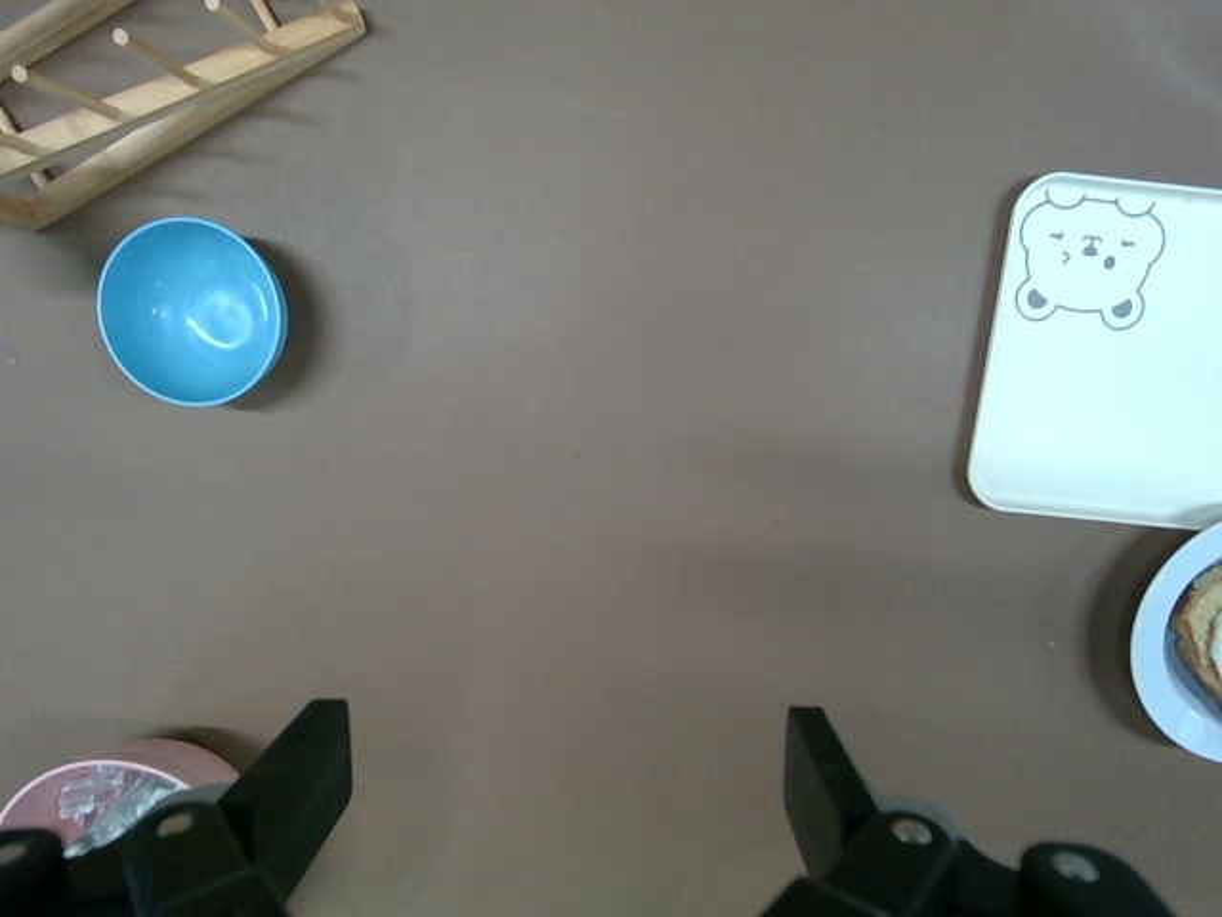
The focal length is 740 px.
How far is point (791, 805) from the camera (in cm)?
14.5
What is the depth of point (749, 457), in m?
0.605
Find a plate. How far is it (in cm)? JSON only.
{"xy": [1177, 702], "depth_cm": 61.1}
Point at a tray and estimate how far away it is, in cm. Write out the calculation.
Position in the image: (1100, 392)
Edges: (1092, 517), (1125, 181)
Size in pixels = sqrt((1125 - 1092)^2 + (517 - 181)^2) = 338 px
Actual size ≈ 26.9 cm
Distance from the camera = focal length * actual size / size in pixels = 740 * 26.9 / 338 = 58.9 cm
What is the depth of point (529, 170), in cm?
57.2
